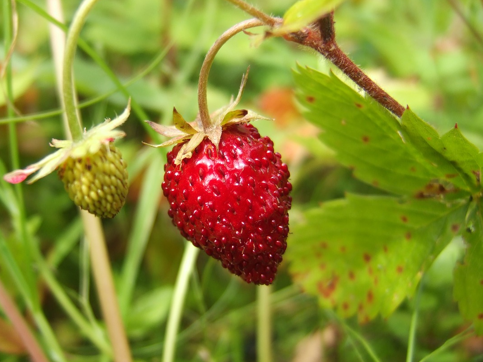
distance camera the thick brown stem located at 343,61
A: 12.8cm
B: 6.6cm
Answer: B
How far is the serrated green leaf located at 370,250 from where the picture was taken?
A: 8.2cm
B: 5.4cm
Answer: A
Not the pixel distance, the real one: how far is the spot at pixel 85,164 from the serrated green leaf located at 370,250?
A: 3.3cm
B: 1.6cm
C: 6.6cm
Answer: A
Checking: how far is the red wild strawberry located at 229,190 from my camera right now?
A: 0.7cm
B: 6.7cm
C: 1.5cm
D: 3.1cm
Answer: B
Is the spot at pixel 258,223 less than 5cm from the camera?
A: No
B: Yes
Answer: A
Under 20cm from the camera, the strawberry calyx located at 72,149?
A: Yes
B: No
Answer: A
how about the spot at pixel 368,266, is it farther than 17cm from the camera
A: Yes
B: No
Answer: B
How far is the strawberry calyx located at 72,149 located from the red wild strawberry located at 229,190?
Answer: 1.4cm
